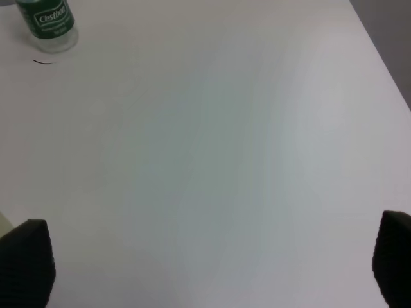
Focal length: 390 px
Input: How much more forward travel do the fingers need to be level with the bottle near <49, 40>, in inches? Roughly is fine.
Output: I'd say 16 in.
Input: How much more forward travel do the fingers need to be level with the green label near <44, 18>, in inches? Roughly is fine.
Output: I'd say 15 in.
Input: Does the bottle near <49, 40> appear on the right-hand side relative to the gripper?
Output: no
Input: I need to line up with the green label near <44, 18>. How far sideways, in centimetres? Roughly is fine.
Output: Around 18 cm left.
